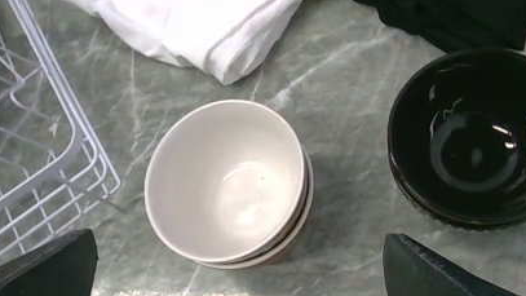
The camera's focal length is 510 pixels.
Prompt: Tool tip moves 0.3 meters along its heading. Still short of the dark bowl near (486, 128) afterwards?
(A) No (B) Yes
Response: (A)

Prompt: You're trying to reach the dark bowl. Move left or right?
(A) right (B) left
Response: (A)

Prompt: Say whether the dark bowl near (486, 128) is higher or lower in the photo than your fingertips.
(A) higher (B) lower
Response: (A)

